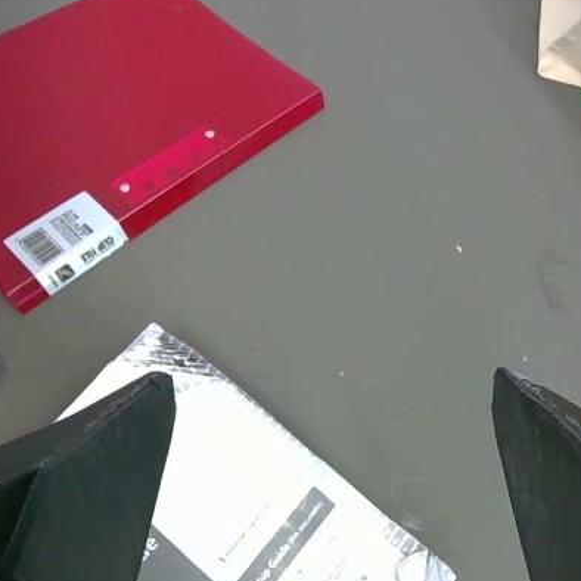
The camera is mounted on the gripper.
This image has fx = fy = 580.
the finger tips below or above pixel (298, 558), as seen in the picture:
above
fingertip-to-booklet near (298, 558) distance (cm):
24
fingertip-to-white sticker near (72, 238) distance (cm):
34
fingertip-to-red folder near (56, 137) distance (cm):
42
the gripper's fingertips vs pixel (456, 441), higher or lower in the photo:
higher
